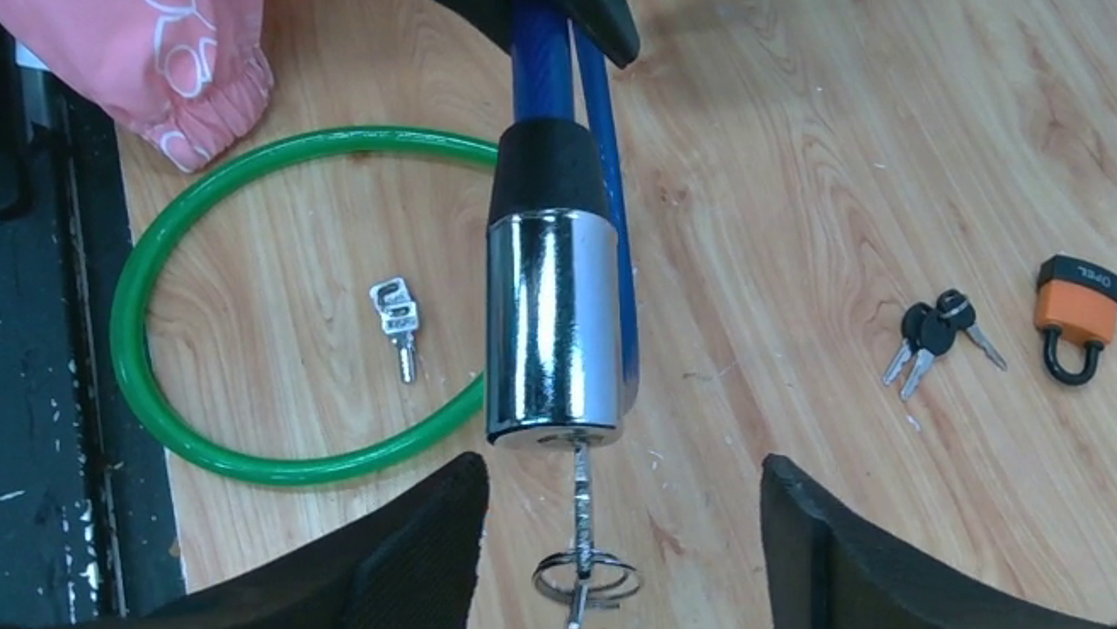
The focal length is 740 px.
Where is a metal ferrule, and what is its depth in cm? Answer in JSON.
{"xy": [552, 283], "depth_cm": 12.6}
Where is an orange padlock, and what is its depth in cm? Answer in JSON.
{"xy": [1078, 288], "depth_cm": 41.4}
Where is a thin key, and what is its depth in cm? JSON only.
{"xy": [918, 309], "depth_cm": 40.6}
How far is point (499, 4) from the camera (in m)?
0.149
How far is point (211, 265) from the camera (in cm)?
36.0
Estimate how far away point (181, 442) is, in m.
0.319
